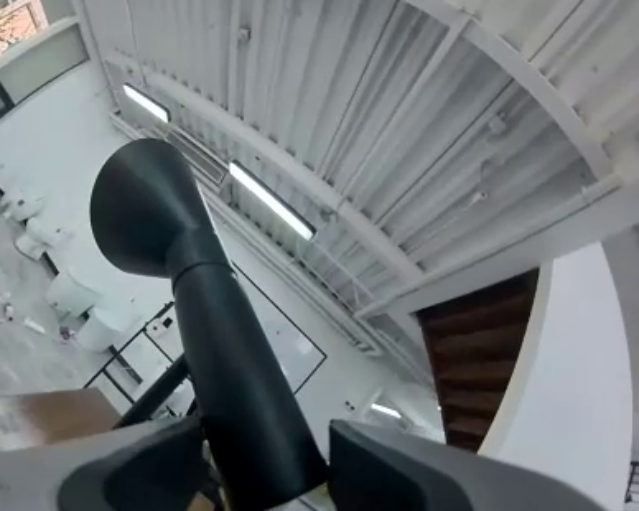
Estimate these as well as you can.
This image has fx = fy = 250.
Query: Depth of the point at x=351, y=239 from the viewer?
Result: 2.83 metres
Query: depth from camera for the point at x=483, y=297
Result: 1.97 metres
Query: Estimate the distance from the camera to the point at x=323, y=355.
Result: 1.98 metres
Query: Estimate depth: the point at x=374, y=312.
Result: 2.92 metres
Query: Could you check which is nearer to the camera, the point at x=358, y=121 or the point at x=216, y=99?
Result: The point at x=358, y=121
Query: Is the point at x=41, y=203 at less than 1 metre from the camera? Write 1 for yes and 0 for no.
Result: 0
